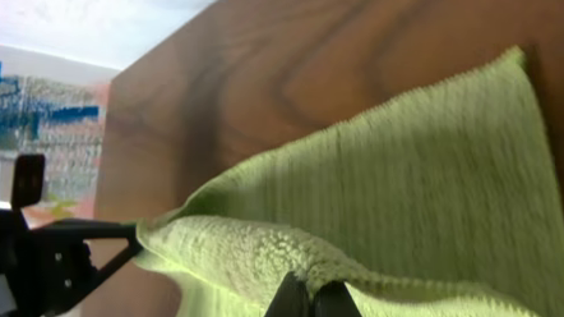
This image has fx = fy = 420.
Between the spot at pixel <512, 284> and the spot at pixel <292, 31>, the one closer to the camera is the spot at pixel <512, 284>.
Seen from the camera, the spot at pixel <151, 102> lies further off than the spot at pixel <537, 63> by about 441 millimetres.
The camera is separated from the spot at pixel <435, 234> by 157 millimetres.
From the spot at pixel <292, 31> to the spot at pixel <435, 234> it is 169 millimetres.
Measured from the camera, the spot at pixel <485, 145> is 143 millimetres away.
